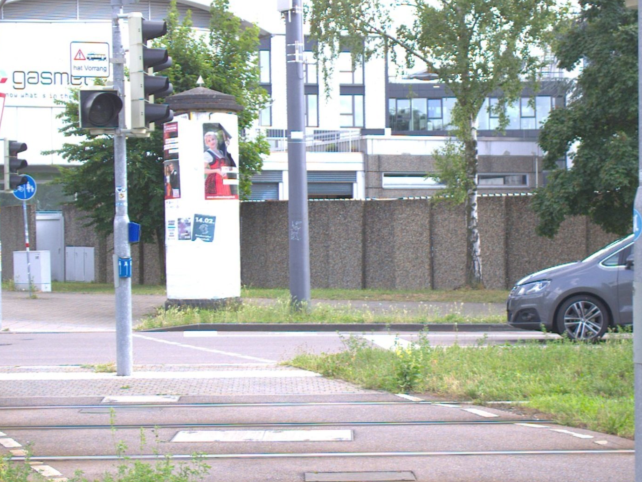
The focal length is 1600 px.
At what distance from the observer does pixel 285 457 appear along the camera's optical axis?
10527 mm

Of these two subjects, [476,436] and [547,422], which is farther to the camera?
[547,422]

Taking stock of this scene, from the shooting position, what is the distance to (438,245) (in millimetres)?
40067

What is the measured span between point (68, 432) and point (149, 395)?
2433 mm

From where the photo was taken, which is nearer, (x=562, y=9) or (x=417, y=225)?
(x=562, y=9)

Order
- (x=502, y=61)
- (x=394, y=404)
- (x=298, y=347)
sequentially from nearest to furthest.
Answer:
1. (x=394, y=404)
2. (x=298, y=347)
3. (x=502, y=61)

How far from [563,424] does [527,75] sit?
21.1 meters

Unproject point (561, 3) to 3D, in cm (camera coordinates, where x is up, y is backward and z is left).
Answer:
(520, -3552, -532)

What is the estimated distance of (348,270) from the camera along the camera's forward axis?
4156 centimetres

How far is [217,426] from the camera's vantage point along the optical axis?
12.2 m

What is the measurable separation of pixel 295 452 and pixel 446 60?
24.3m

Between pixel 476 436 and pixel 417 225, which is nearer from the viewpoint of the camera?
pixel 476 436

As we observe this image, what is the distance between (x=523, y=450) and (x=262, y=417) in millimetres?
2653

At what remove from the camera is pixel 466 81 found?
3433cm

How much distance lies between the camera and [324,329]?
2514 centimetres

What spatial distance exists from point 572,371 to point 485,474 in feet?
18.8

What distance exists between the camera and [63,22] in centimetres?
5254

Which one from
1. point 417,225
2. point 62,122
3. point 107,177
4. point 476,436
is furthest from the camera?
point 62,122

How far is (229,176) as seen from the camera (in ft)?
99.3

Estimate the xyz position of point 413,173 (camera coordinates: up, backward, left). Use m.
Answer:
(2.63, -62.55, -3.60)

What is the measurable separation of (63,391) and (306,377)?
246cm

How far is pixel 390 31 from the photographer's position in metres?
35.2

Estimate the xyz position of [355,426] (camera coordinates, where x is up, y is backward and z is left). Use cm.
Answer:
(-140, -1222, -26)
